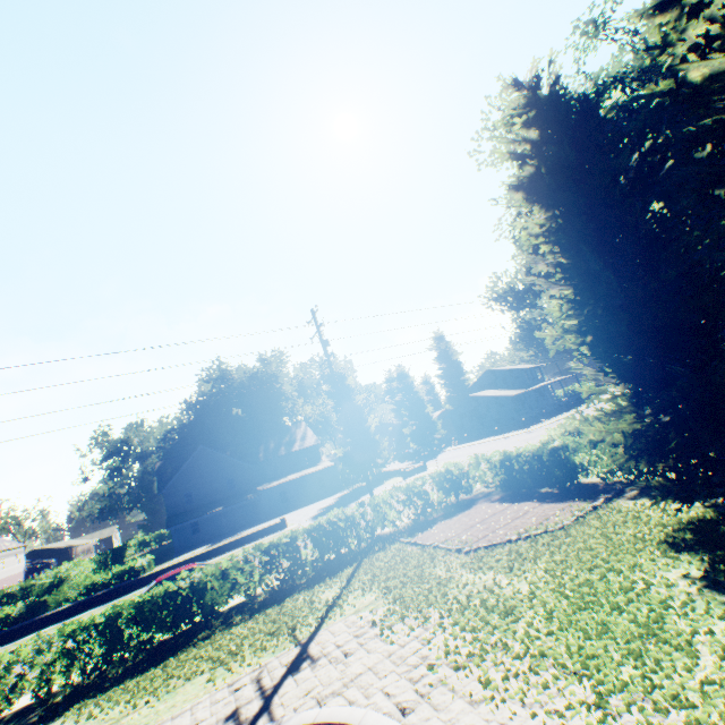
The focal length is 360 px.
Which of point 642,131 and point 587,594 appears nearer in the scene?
point 587,594

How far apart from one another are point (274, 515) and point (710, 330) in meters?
43.9

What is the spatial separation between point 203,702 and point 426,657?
5060 mm

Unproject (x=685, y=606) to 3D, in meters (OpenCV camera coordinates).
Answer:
(5.09, 3.84, 5.71)

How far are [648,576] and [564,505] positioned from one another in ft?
19.0

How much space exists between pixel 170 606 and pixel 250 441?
4259 cm

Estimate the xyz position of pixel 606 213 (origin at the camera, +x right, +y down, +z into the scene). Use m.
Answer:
(5.70, -3.48, 8.47)

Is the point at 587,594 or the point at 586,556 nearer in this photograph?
the point at 587,594

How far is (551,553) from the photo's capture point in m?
9.11

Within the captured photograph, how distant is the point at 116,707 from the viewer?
8930mm

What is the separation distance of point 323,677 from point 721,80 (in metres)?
12.9

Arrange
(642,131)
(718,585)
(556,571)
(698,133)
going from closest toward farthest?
(718,585) → (698,133) → (556,571) → (642,131)

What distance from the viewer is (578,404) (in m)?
48.4

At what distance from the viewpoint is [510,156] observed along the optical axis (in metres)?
10.1

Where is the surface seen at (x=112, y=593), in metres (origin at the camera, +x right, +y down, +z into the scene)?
(-16.49, 15.22, 23.94)

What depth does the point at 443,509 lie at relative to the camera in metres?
17.7

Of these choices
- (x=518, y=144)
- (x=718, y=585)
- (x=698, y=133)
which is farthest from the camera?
(x=518, y=144)

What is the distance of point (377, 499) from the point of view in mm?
16234

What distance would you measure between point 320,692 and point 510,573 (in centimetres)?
487

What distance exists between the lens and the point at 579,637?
19.2 ft

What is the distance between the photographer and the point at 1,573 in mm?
48031

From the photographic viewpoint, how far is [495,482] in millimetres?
18219
